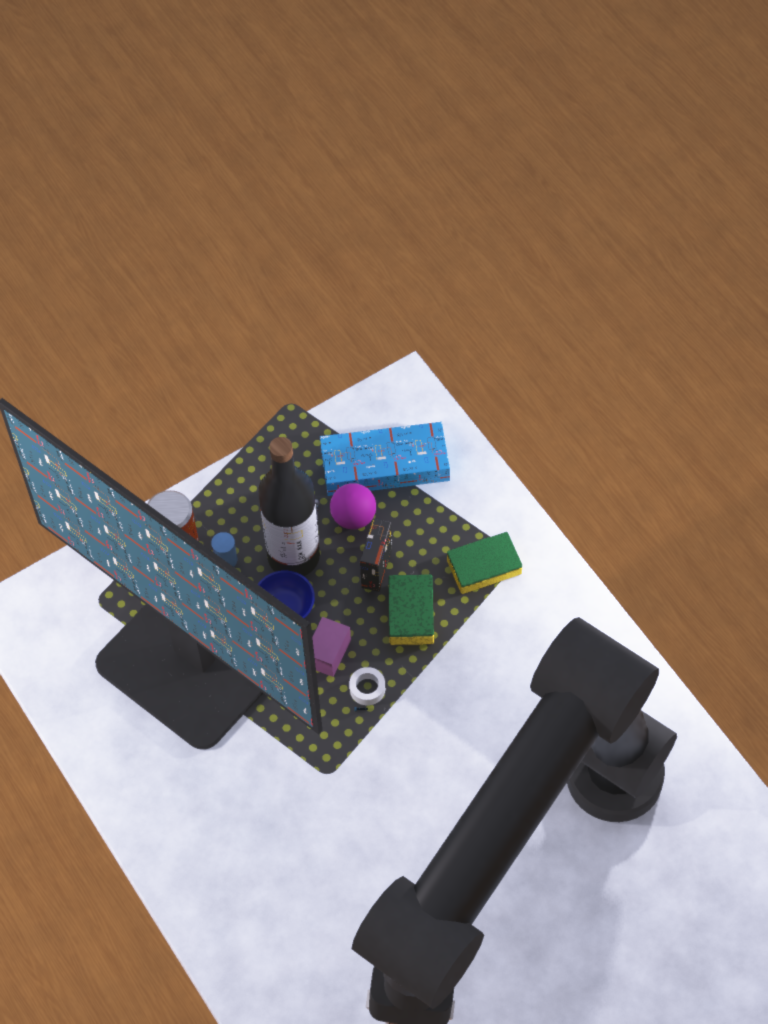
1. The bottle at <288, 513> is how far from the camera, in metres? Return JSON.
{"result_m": 2.79}
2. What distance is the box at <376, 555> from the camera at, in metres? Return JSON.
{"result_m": 2.88}
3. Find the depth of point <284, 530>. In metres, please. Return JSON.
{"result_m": 2.83}
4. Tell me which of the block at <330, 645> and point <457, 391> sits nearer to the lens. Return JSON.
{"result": "block at <330, 645>"}
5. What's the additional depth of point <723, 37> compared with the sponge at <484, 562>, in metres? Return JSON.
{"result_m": 1.73}
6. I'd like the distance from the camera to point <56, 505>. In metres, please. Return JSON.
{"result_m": 2.72}
